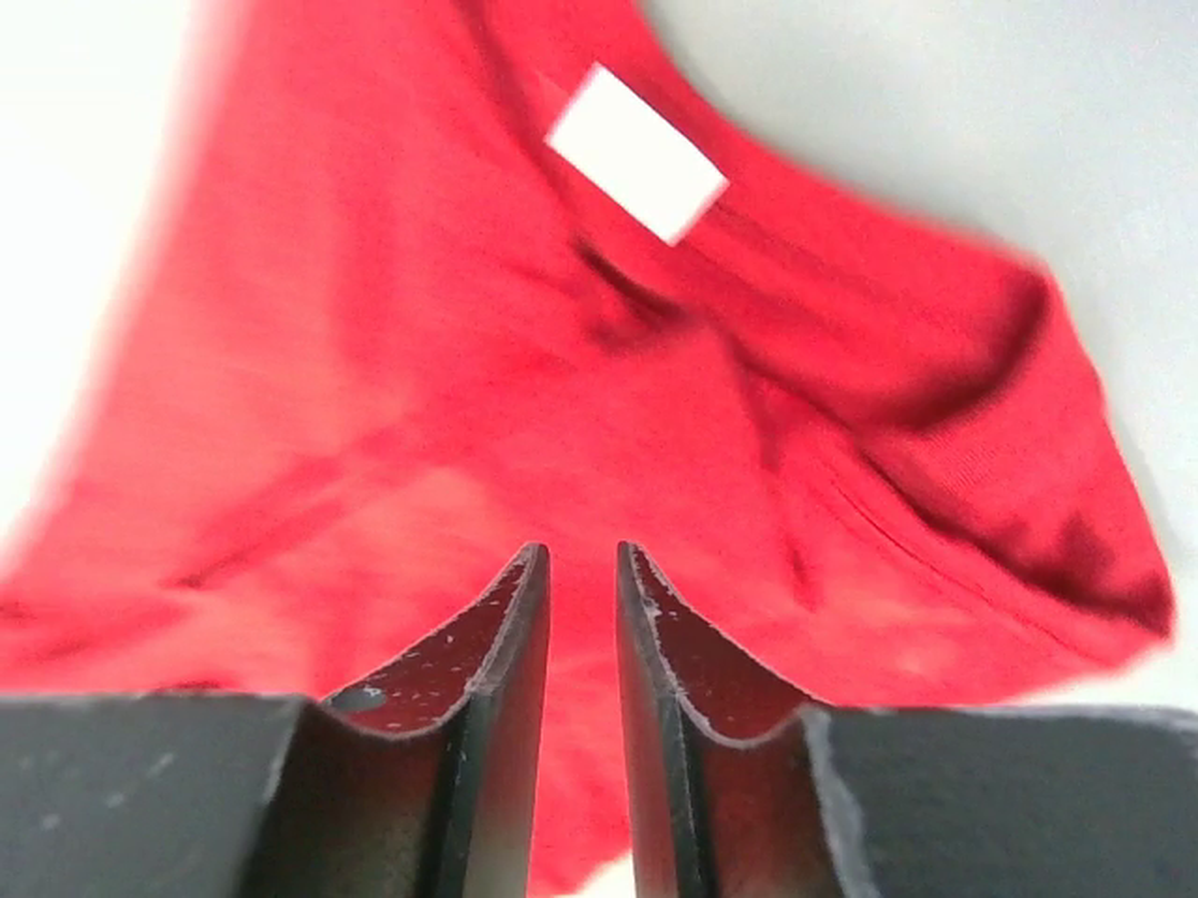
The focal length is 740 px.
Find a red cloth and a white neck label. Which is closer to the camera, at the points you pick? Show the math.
Red cloth: pixel (468, 375), depth ~ 19.1 cm
White neck label: pixel (637, 154), depth ~ 15.7 cm
Compare the depths: 15.7 < 19.1
Answer: white neck label
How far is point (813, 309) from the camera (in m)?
0.162
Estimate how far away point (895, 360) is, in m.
0.159
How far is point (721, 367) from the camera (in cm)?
17.4
